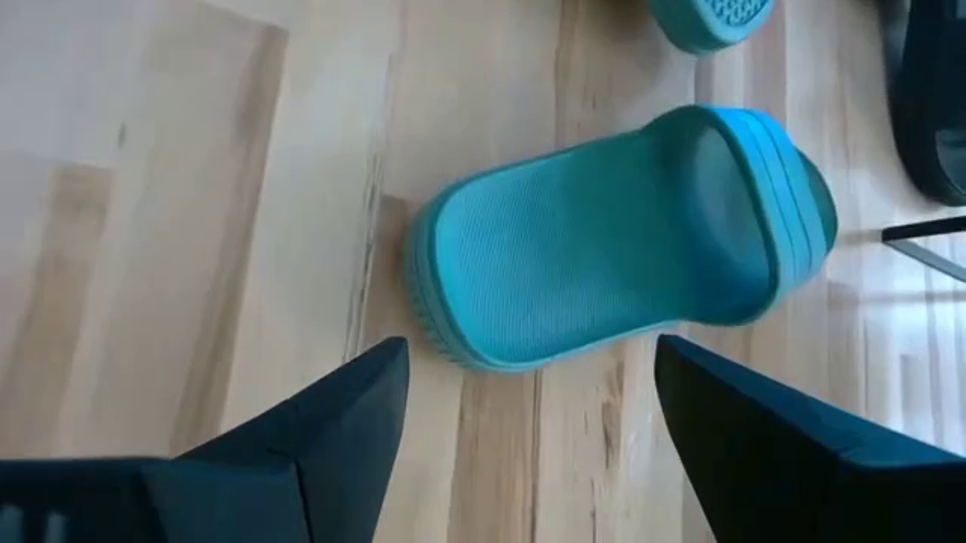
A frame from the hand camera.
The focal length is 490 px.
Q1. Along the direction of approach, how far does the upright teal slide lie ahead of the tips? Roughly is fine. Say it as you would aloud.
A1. One hundred thirteen millimetres.

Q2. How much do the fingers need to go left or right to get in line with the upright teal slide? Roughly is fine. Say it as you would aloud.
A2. Forty millimetres right.

